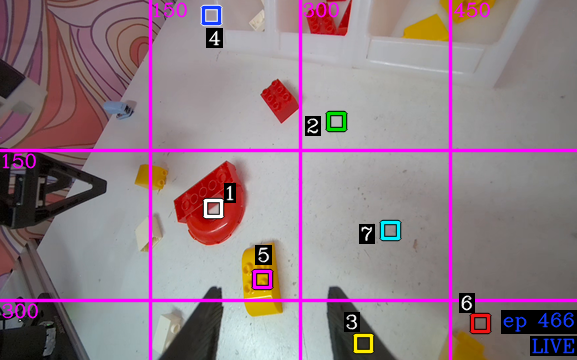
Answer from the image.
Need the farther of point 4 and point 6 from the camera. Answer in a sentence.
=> I'd go with point 4.
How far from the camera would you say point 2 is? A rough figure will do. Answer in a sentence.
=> I'd say 27 centimetres.
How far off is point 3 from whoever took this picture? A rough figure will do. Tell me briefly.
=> Roughly 7 centimetres from the viewpoint.
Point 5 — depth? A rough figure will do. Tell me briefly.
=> About 22 centimetres.
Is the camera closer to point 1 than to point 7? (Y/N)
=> N
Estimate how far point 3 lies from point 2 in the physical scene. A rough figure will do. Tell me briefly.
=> Roughly 23 centimetres.
